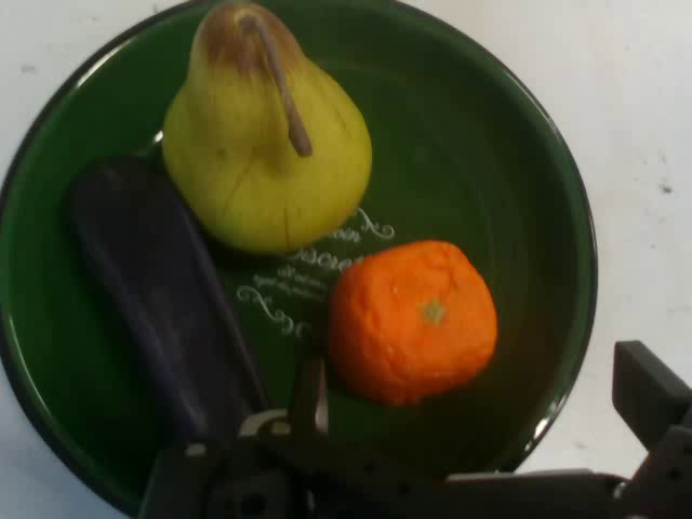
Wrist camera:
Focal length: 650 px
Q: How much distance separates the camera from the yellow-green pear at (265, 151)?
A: 0.213 m
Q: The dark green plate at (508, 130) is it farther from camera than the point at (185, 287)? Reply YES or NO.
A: YES
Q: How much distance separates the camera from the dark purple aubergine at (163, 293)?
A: 0.220 m
